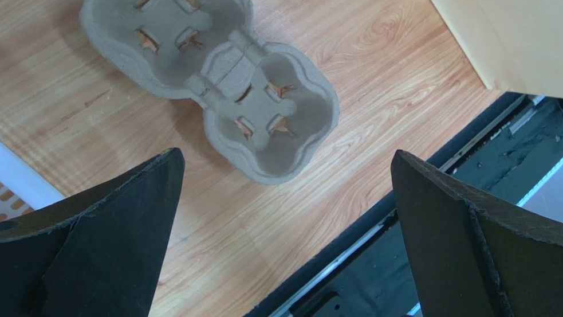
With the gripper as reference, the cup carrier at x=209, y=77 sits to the left.
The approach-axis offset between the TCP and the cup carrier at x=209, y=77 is 0.118 m.
